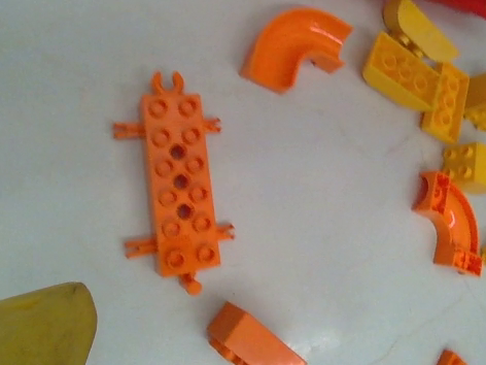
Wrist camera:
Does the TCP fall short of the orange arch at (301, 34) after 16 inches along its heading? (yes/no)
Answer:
No
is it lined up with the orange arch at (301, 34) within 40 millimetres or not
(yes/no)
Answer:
Yes
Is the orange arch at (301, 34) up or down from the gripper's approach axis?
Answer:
Up
